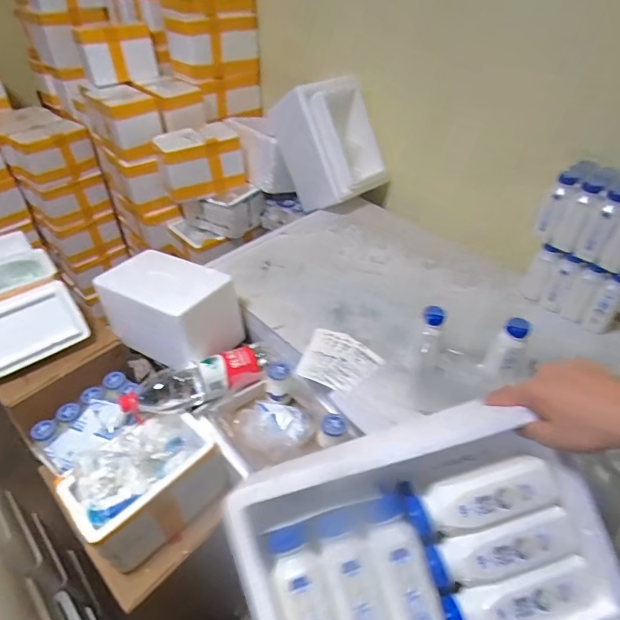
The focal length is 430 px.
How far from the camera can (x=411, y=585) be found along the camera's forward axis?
418 millimetres

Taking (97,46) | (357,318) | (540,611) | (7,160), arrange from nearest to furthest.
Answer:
(540,611)
(357,318)
(97,46)
(7,160)

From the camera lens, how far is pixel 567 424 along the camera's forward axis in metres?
0.392

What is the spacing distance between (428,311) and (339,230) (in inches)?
21.40

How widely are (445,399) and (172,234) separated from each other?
1110 mm

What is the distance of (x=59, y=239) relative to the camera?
186.0 cm

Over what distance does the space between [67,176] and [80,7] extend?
0.622 meters

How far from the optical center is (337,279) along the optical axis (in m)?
1.110

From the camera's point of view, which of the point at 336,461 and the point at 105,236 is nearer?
the point at 336,461

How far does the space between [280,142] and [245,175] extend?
201 millimetres

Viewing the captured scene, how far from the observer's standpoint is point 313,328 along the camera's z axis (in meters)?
0.968

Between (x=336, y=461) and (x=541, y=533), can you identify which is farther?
(x=336, y=461)

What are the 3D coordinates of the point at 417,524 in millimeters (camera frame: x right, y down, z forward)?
(110, 219, 443)

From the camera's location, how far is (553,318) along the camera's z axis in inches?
39.09

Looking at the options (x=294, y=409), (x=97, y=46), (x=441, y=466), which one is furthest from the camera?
(x=97, y=46)

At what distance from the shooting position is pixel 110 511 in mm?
722

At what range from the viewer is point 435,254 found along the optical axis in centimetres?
115.2

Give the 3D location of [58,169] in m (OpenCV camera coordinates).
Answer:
(-0.955, -0.534, 1.647)

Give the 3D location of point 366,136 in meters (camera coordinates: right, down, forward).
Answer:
(0.174, -0.531, 1.326)

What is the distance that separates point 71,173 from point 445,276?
1.473 m

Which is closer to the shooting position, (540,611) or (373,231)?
(540,611)

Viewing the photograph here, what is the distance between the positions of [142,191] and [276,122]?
1.641 ft

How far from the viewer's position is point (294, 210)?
1.462 meters
